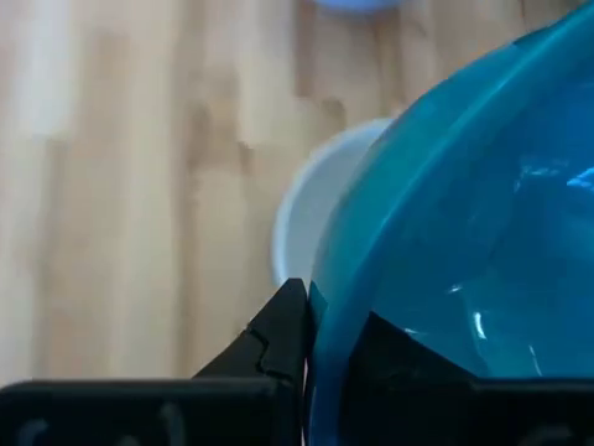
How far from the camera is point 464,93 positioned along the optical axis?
0.254 feet

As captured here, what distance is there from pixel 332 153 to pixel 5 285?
251mm

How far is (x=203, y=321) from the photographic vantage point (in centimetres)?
29.8

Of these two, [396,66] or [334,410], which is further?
[396,66]

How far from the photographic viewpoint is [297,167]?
0.332 m

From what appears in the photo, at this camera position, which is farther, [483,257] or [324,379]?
[483,257]

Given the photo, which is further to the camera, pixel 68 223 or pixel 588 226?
pixel 68 223

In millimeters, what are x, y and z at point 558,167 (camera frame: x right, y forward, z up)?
(75, 119, 16)

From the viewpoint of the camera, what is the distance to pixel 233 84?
1.097ft

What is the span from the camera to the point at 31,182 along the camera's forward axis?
0.291 m

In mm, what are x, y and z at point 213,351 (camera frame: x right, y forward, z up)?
(-63, 296, -96)

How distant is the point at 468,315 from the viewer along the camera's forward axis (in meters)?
0.129

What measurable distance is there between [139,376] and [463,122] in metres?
0.288

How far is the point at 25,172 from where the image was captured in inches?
11.47

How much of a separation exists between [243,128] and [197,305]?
147 mm

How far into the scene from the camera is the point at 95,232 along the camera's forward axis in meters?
0.294

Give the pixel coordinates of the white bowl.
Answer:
(326,212)

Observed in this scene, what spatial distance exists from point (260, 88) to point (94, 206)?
0.165 m
